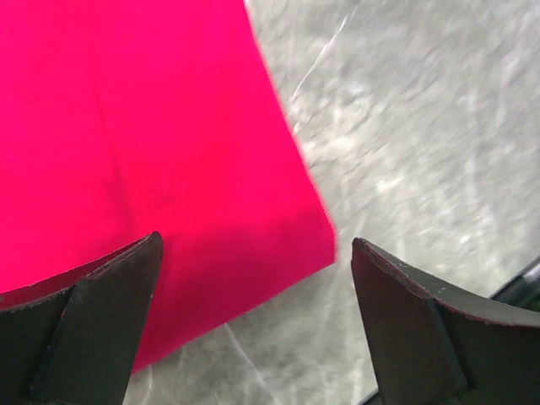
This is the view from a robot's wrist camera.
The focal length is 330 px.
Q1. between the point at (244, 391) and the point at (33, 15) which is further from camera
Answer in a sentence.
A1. The point at (244, 391) is the more distant one.

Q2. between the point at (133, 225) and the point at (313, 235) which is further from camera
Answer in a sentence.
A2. The point at (313, 235) is the more distant one.

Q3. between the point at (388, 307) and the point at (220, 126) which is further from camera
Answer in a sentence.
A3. The point at (220, 126) is the more distant one.

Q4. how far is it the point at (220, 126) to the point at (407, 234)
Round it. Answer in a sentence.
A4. I'd say 17 cm.

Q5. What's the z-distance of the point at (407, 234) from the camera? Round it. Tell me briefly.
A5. 26 cm from the camera.

